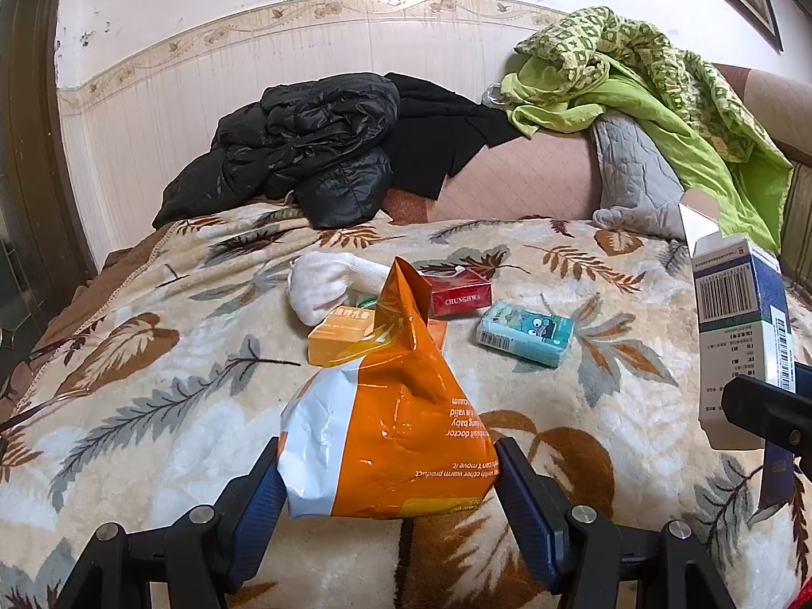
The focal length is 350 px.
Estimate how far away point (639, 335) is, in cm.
28.7
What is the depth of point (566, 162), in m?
0.61
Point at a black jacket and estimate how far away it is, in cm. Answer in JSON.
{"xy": [304, 152], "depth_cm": 53.1}
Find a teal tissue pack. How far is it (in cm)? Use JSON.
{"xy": [528, 333], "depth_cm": 27.1}
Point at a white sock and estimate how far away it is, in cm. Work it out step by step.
Location: (327, 290)
Opposite edges: (288, 300), (372, 261)
Size in pixels = √((372 - 288)² + (300 - 261)²) = 93 px
Actual size ≈ 7.5 cm
Depth = focal length · actual size / size in pixels = 350 · 7.5 / 93 = 28.2 cm
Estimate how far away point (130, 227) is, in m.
0.81
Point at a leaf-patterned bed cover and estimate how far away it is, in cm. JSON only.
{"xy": [137, 370], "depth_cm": 27.1}
